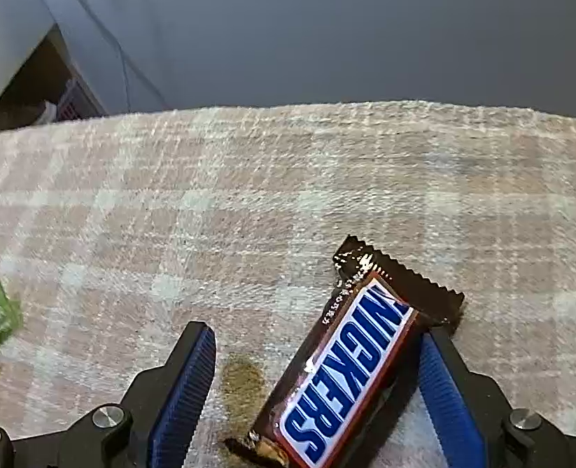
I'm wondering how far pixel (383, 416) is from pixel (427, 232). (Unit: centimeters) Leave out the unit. 6.4
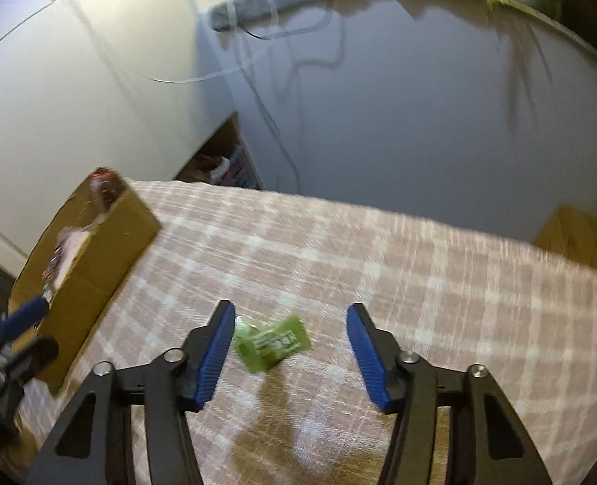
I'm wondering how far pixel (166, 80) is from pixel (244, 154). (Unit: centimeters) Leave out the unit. 39.1
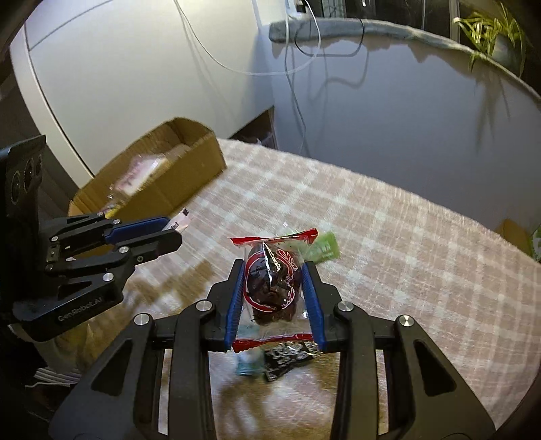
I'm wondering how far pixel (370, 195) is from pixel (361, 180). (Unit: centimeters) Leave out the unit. 2.7
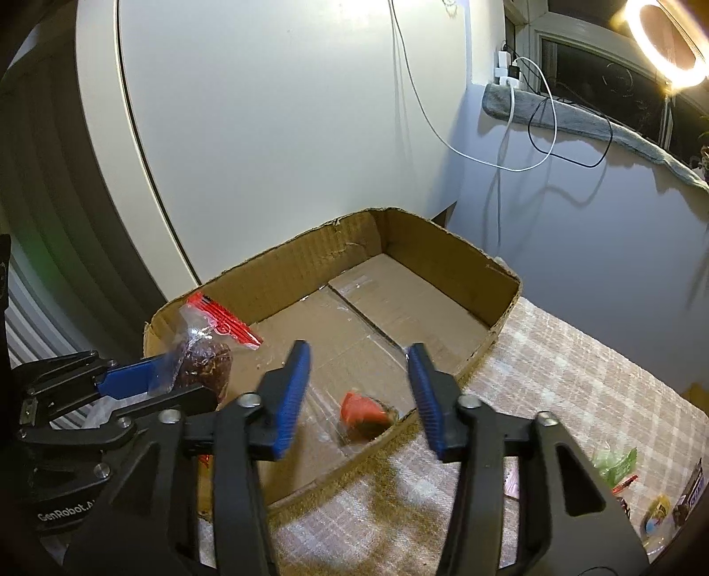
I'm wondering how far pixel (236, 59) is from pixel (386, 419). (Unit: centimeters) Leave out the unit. 32.4
